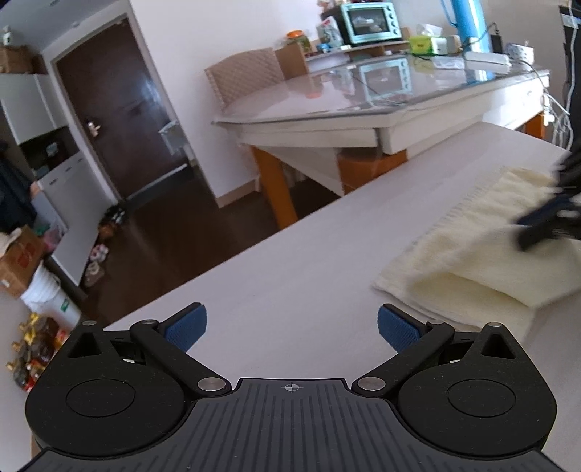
depth to the brown door at (108, 120): 2.392 m
camera depth of the spot at (261, 100): 0.645 m
far object the pale table at (290, 275) vs the woven chair at (243, 76): the woven chair
farther target (the spot at (492, 211), the teal oven at (370, 21)): the teal oven at (370, 21)
depth offset the spot at (151, 231) relative to the spot at (295, 142): 1.622 m
distance between the brown door at (108, 120) and the pale table at (290, 275): 3.301 m
distance from the spot at (492, 211) to the spot at (151, 231): 2.254 m
